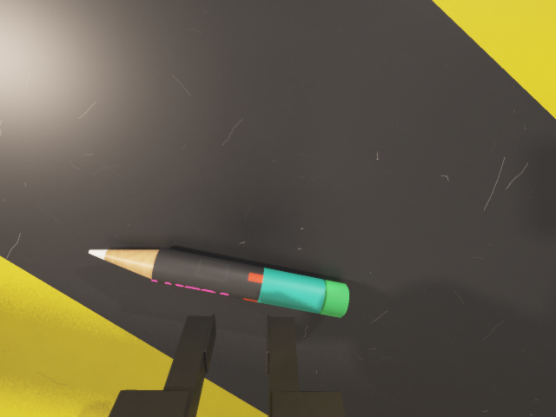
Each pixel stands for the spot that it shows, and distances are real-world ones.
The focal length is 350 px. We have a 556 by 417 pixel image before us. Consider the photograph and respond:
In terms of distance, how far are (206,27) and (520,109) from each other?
139 millimetres

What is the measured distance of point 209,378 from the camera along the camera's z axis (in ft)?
0.590

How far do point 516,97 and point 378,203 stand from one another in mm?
74

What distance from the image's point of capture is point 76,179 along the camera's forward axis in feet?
0.501

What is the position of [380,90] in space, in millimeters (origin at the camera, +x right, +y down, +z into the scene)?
(44, -50, 148)

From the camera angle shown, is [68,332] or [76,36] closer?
[76,36]

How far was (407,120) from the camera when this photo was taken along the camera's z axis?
0.498 feet

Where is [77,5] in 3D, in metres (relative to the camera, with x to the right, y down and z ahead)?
(-0.078, -0.079, 0.136)

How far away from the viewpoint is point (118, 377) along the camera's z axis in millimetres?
178

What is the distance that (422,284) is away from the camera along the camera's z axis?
171 mm

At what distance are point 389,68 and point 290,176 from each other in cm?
6.2

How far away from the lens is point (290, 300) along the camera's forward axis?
0.503 feet

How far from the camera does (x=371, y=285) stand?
17.0cm

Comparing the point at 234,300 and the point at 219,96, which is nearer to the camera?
the point at 219,96

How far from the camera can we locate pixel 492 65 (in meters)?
0.147

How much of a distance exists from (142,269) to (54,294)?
0.053m

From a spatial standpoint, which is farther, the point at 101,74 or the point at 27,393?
the point at 27,393
